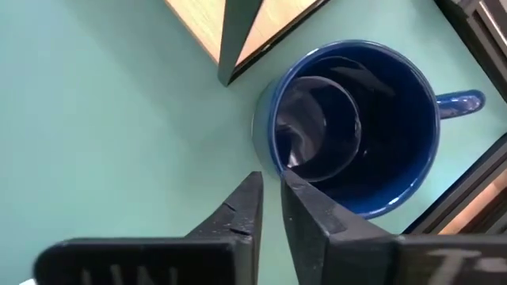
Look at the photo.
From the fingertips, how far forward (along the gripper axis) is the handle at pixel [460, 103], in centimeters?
8.7 cm
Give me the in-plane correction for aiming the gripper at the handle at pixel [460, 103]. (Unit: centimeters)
14.0 cm to the right, 1.7 cm up
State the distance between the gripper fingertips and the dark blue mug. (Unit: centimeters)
12.9 cm
